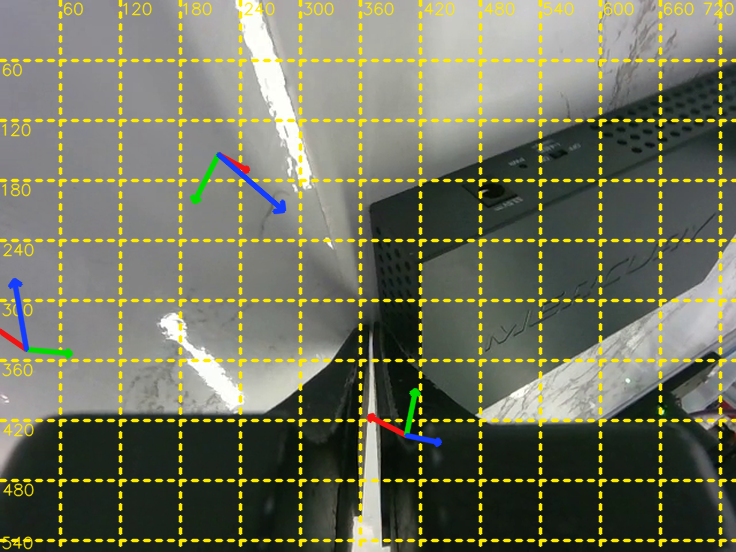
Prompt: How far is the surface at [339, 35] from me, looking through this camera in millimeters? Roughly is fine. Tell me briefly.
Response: Roughly 85 mm.

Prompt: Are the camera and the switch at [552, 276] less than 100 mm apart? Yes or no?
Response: no

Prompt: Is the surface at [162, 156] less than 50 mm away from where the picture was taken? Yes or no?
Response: no

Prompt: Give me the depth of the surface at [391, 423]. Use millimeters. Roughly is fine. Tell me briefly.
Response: Maybe 72 mm.

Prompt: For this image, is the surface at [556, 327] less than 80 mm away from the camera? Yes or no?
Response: no

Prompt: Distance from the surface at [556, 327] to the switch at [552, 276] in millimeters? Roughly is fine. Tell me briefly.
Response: It comes to 33 mm.

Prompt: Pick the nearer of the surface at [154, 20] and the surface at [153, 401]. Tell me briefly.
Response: The surface at [154, 20].

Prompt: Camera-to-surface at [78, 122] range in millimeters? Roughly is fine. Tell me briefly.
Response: Estimated at 74 mm.

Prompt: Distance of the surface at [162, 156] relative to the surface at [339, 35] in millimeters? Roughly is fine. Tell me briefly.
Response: My estimate is 41 mm.

